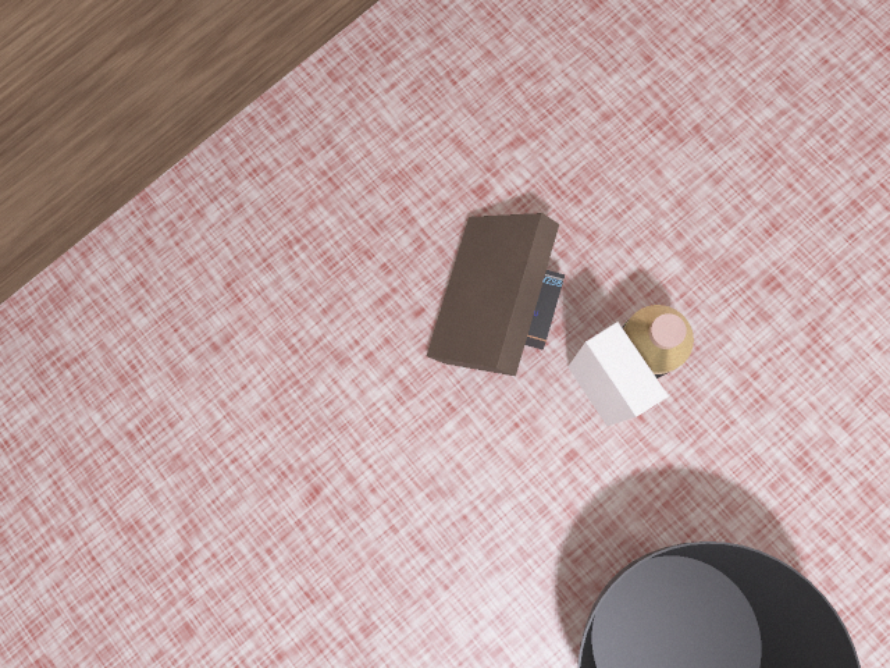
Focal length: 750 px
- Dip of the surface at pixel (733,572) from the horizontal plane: 77°
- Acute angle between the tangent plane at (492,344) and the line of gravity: 47°
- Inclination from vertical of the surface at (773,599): 11°
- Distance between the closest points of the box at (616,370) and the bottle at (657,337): 0.3 in
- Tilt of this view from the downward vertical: 11°
